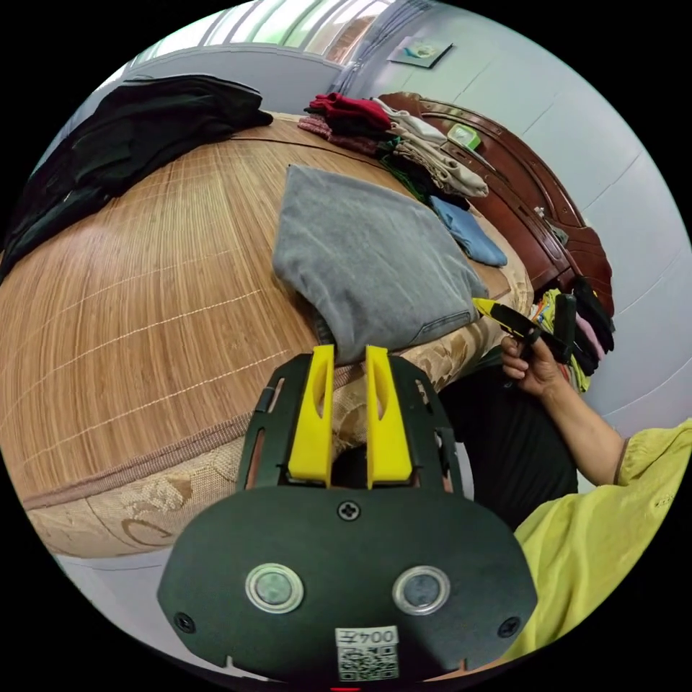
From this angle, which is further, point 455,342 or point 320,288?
point 455,342

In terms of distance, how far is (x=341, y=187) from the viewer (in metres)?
0.265

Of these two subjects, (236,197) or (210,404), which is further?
(236,197)

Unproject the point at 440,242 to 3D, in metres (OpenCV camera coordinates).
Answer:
(0.170, -0.207, 0.328)

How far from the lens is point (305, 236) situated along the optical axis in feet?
0.675

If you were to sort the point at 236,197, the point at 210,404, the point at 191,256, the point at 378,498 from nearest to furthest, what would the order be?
the point at 378,498, the point at 210,404, the point at 191,256, the point at 236,197

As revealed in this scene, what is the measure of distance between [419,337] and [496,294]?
1.584 feet

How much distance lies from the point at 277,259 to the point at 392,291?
0.422 ft

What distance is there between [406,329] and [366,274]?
76 mm

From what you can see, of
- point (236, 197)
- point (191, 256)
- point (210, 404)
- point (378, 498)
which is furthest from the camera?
point (236, 197)

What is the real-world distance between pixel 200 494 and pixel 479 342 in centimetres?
46.9

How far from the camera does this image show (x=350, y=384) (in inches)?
7.45

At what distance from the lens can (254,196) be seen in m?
0.251

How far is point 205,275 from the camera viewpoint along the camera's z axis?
0.170 meters

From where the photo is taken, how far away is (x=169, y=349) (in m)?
0.130

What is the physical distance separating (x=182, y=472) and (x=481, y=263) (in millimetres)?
856

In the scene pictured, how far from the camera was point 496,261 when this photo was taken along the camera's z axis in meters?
0.622

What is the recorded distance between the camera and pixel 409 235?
298 mm

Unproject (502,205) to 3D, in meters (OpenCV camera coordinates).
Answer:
(0.758, -0.732, 0.672)

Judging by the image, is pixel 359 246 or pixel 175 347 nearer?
pixel 175 347

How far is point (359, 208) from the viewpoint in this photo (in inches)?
10.61

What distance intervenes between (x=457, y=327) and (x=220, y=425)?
32.9 cm

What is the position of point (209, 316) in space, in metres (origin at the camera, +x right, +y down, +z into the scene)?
(-0.126, -0.033, 0.157)
